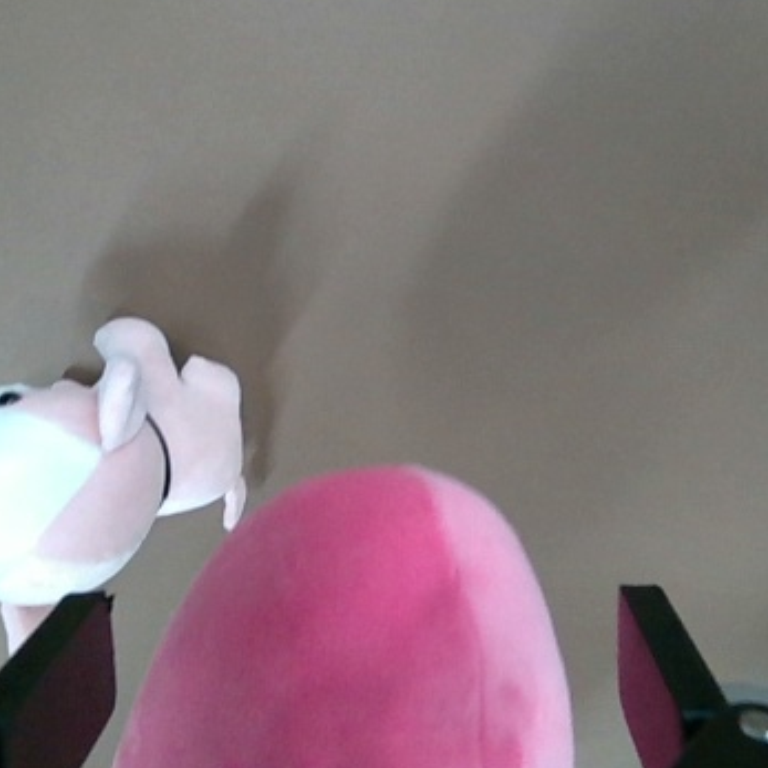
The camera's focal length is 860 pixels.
In my own camera frame, to point at the pink toy at (348,660) I have to go down.
Along where the gripper points, the separation between its tips and the pink toy at (348,660) is 7.5cm.
The arm's lateral step to align the jaws with the pink toy at (348,660) is 0.9cm to the left.
